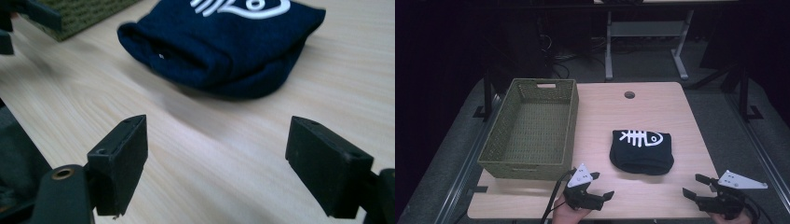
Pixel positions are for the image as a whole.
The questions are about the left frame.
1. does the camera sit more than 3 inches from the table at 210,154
Yes
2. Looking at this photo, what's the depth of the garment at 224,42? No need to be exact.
About 18 centimetres
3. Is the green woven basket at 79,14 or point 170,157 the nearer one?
Point 170,157
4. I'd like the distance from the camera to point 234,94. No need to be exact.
About 18 centimetres
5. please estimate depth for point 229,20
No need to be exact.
About 20 centimetres
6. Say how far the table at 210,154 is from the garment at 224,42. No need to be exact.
About 10 centimetres
